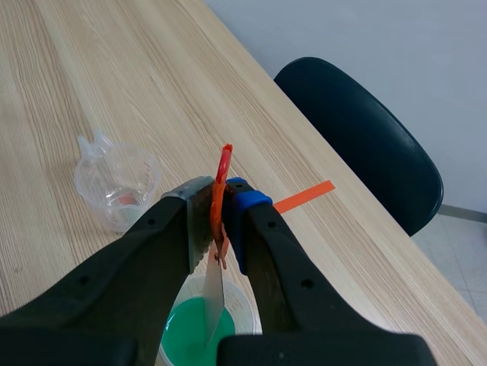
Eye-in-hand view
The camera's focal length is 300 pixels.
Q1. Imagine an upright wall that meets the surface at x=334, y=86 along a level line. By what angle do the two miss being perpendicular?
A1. ~41 deg

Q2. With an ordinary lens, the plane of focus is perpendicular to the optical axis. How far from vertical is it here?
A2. ~53 deg

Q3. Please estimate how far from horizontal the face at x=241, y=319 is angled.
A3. ~81 deg

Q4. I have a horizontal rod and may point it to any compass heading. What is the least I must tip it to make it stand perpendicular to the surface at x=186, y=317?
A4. ~74 deg

